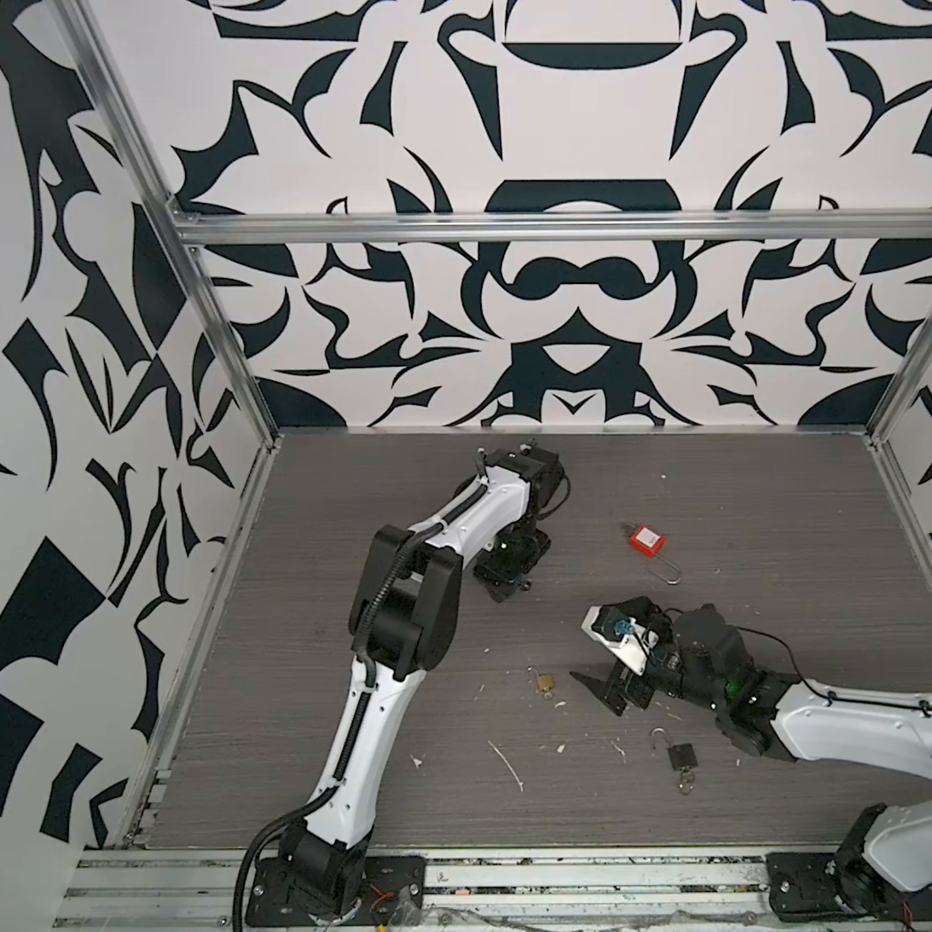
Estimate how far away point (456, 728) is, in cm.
88.7
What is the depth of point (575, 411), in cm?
126.1
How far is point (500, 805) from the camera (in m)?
0.82
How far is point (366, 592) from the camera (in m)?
0.64
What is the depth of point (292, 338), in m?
1.12
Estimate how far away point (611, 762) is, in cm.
85.6
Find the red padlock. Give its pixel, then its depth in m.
(645, 539), 1.064 m
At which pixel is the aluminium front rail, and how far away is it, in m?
(463, 888), 0.762 m
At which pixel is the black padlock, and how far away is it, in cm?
(684, 759), 85.1 cm
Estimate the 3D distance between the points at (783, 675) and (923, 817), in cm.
16.7
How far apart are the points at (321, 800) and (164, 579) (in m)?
0.50
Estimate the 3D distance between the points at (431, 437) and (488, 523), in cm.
56.0
